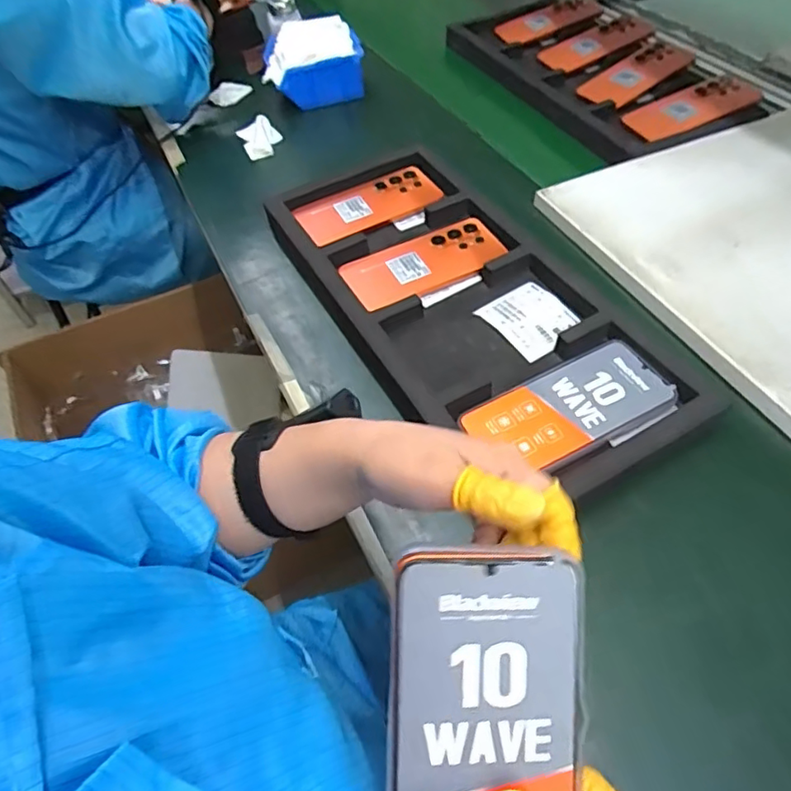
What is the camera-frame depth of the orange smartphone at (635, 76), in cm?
82.5
